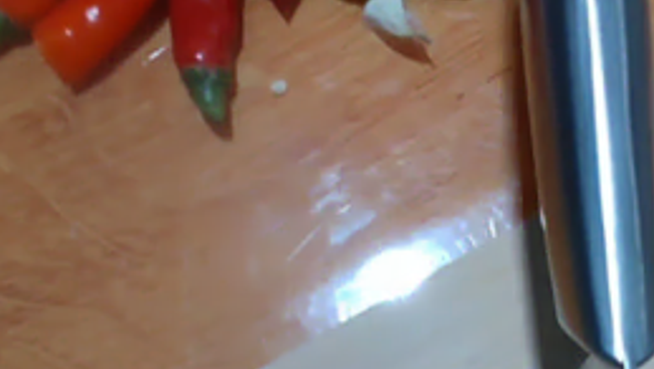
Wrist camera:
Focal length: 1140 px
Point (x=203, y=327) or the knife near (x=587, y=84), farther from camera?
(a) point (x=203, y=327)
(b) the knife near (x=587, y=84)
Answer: a
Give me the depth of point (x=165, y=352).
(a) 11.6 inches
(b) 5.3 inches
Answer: a
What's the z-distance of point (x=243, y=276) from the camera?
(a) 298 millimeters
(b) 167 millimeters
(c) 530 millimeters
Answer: a
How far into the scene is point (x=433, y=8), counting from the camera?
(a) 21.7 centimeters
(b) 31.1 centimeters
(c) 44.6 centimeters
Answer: b
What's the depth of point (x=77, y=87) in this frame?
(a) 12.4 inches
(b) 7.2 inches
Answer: a
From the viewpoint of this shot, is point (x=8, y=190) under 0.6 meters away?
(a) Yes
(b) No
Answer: a
